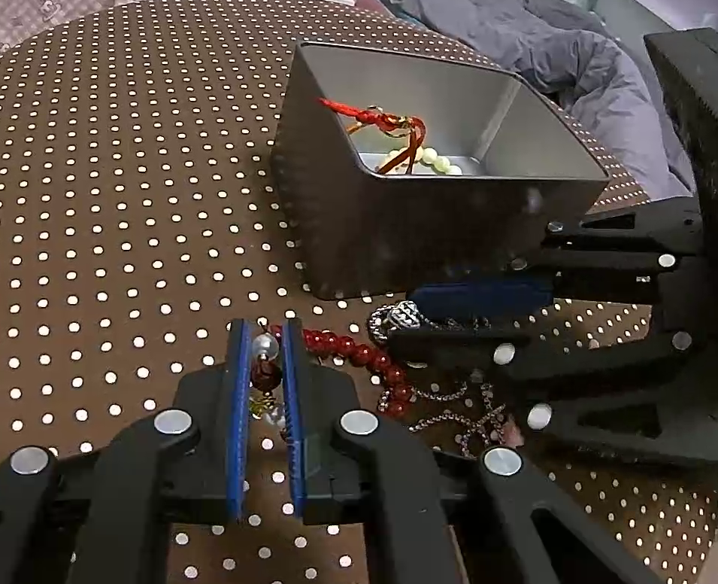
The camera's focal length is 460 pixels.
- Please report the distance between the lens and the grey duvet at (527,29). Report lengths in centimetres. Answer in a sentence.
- From the viewpoint of this photo, the grey duvet at (527,29) is 117.3 centimetres away.
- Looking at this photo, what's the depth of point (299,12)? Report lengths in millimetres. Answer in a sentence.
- From where the picture was taken, point (299,12) is about 367 millimetres away.
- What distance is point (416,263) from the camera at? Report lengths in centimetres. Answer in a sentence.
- The range from the camera to point (416,263) is 19.2 centimetres.
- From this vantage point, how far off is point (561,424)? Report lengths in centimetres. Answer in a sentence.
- The estimated depth of point (561,424) from the camera is 12.3 centimetres.
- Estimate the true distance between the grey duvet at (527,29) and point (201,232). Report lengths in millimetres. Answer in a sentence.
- In the real scene, the grey duvet at (527,29) and point (201,232) are separated by 1362 millimetres, point to point.
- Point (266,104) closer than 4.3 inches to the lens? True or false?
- false
